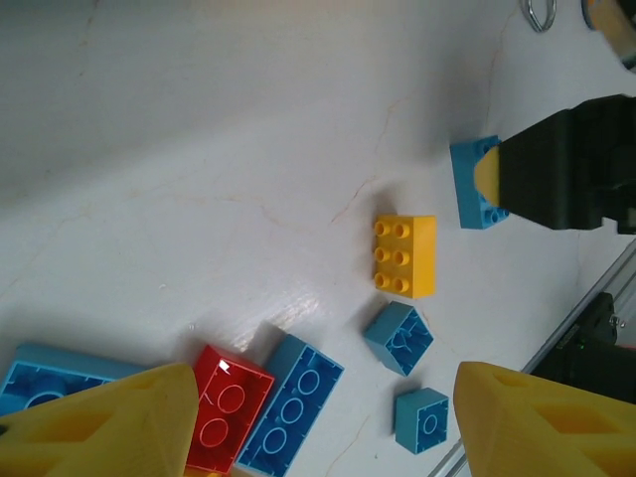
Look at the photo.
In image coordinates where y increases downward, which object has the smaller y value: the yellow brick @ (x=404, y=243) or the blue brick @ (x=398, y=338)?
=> the yellow brick
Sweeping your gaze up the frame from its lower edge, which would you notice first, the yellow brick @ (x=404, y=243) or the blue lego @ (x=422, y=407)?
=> the blue lego
